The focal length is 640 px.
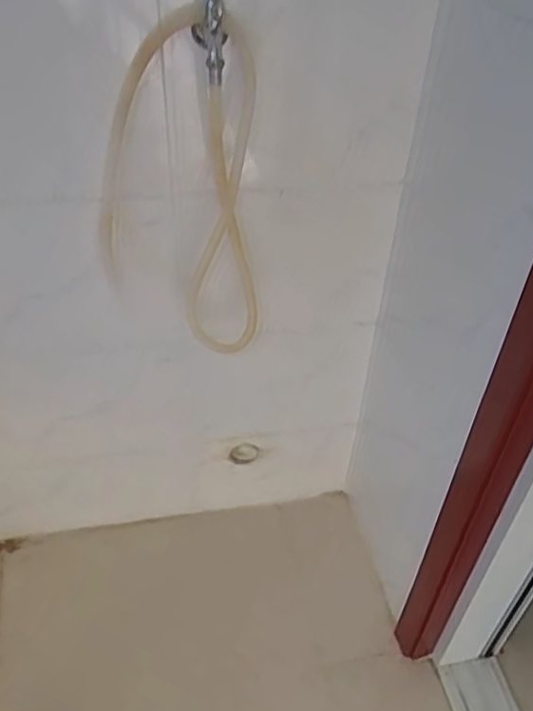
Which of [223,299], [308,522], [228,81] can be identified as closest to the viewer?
[228,81]

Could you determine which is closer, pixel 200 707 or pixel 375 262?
pixel 375 262

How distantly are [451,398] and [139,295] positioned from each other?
24.76 inches

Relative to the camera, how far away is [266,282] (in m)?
1.264

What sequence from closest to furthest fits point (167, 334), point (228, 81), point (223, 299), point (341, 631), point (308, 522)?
point (228, 81) < point (223, 299) < point (167, 334) < point (341, 631) < point (308, 522)

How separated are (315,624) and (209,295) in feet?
2.591

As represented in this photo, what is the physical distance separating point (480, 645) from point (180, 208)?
104.2cm

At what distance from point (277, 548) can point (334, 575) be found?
15.1 centimetres

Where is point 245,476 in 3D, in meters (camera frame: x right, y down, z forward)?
(-0.050, 0.293, 1.528)

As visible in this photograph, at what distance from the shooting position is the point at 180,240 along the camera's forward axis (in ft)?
3.411

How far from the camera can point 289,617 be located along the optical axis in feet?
4.623

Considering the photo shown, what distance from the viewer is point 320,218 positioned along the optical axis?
1103mm

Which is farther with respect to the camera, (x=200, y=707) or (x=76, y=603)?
(x=76, y=603)

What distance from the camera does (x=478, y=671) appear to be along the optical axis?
4.142 feet

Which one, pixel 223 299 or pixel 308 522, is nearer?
pixel 223 299

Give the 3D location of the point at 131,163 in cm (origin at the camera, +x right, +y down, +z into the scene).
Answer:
(-20.0, -28.6, 96.9)

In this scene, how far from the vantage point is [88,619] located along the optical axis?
4.604ft

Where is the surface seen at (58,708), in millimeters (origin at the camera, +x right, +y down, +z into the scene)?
(-417, 707, 1258)

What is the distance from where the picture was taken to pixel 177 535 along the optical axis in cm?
155.7

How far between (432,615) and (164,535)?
65.5 centimetres

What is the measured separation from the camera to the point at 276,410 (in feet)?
4.670

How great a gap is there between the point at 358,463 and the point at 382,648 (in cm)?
39.7

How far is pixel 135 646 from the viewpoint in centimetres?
137.8
